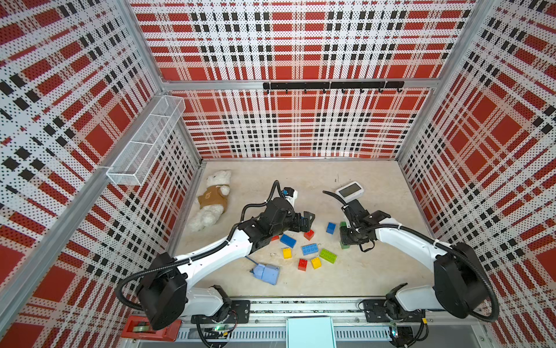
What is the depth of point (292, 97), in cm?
98.6
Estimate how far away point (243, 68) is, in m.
0.873
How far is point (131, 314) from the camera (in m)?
0.744
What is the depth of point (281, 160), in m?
1.282
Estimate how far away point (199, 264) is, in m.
0.456
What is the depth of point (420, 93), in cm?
96.9
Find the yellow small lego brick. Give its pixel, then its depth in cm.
(316, 262), 84.8 cm
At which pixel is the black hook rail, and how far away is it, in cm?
(380, 86), 91.3 cm
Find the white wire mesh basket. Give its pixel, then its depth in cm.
(131, 167), 69.4 cm
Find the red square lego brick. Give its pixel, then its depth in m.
(303, 264), 0.819 m
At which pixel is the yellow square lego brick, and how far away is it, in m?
(287, 253), 0.867 m
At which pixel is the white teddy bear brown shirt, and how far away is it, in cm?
(212, 204), 94.8 cm
